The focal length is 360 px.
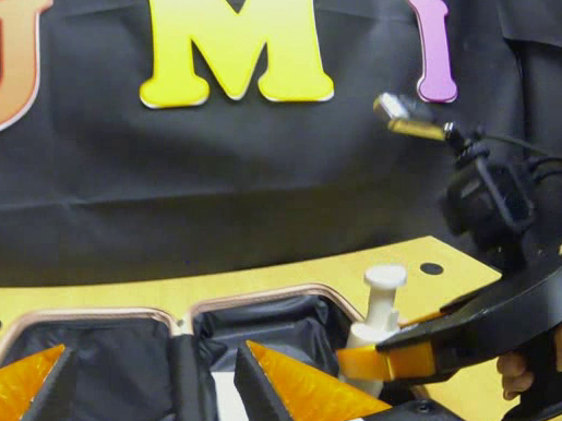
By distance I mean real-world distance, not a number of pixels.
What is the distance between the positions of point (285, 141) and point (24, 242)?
0.490 metres

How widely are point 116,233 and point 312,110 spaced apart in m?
0.415

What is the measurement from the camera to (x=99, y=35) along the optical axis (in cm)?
42.0

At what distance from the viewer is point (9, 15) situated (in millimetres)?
344

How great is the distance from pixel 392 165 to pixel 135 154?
49.5 centimetres

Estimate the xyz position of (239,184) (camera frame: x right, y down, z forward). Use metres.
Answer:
(-0.068, -0.048, 0.572)

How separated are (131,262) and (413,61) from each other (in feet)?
2.380

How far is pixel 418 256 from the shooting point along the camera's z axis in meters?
0.717

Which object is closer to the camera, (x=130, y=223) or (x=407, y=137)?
(x=130, y=223)

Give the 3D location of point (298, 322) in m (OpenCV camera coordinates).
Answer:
(0.033, 0.176, 0.469)

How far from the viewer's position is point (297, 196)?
24.49 inches

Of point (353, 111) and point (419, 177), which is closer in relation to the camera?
point (353, 111)

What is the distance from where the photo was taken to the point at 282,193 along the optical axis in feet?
1.995

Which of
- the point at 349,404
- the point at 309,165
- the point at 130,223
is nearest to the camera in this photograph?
the point at 349,404

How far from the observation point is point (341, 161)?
2.090ft

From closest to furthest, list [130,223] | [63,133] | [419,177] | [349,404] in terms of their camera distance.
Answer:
[349,404]
[63,133]
[130,223]
[419,177]

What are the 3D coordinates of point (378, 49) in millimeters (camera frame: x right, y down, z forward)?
(221, -349, 610)

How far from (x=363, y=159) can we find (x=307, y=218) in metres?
0.170

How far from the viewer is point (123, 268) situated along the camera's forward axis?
1.781ft

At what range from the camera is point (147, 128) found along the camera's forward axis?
48.9 cm

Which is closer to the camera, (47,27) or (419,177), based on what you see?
(47,27)

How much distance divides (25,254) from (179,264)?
276 mm

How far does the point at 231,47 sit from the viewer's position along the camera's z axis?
0.504m
